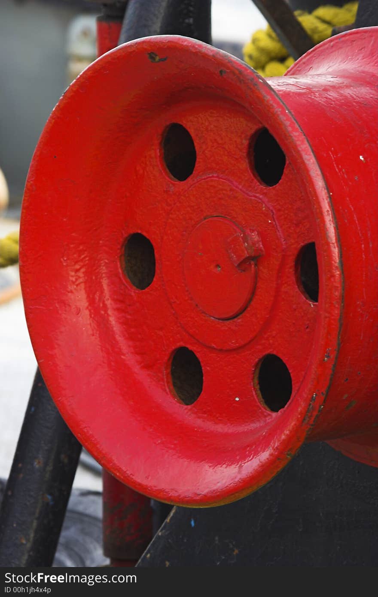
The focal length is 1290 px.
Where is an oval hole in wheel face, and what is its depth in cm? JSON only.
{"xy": [273, 382], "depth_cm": 115.9}
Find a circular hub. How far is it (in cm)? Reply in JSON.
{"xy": [179, 269], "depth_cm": 110.4}
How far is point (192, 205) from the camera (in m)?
1.085
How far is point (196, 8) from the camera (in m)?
1.396
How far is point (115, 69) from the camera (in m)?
1.076
